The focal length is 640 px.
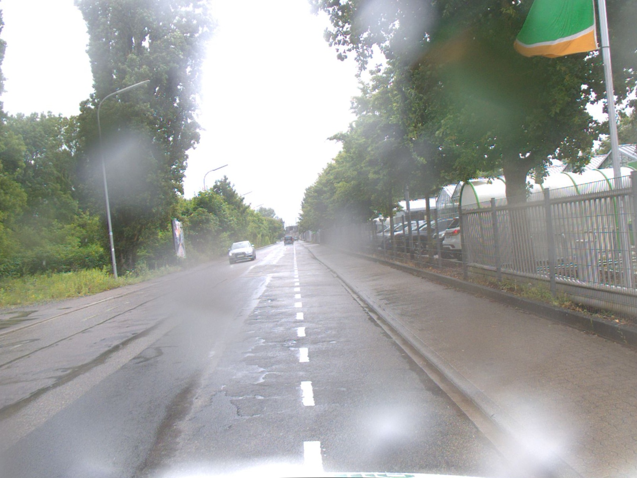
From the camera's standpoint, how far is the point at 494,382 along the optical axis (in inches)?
246

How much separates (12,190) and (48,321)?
56.8 meters

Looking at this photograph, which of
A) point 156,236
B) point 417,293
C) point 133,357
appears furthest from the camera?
point 156,236

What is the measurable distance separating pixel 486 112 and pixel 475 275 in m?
3.51

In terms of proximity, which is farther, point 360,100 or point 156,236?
point 156,236

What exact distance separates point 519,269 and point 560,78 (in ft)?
10.9

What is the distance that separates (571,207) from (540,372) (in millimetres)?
3654

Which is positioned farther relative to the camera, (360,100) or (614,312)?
(360,100)

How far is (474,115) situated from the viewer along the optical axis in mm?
11613

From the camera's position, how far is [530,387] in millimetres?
5863

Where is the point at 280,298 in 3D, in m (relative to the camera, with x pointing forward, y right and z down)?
(16.45, -0.96, 1.44)

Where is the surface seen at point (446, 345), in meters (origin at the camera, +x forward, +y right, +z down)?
(8.33, 1.66, 1.32)

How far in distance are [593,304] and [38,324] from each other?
13474 millimetres

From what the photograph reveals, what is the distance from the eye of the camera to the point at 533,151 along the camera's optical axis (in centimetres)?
1189

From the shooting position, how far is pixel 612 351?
22.1ft

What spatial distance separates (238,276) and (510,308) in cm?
1931

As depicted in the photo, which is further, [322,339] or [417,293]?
[417,293]

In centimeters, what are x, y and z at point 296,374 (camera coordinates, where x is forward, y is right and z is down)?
(712, -24, 142)

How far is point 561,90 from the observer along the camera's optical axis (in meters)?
10.9

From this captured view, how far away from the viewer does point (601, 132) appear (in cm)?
1140

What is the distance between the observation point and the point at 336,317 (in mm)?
12085

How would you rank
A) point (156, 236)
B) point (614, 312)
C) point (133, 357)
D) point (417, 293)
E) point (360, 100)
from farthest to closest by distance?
point (156, 236) → point (360, 100) → point (417, 293) → point (133, 357) → point (614, 312)

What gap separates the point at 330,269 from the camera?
2899 cm
